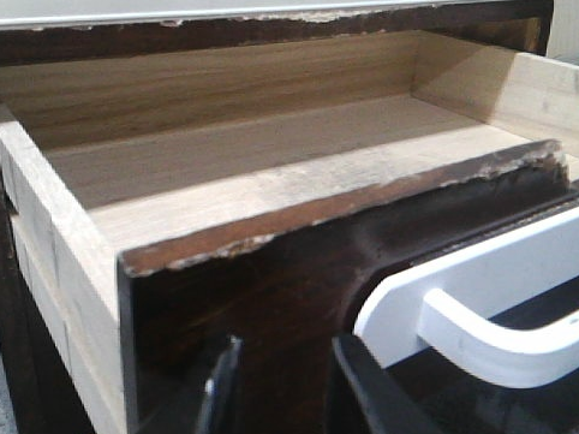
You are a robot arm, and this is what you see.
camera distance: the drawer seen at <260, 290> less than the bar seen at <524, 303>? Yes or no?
yes
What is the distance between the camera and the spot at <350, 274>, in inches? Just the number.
5.6
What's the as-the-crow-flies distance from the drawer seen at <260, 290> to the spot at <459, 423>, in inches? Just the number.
9.8
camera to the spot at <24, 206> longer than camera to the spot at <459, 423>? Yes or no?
no
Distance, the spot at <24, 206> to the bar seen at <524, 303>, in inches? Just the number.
6.4
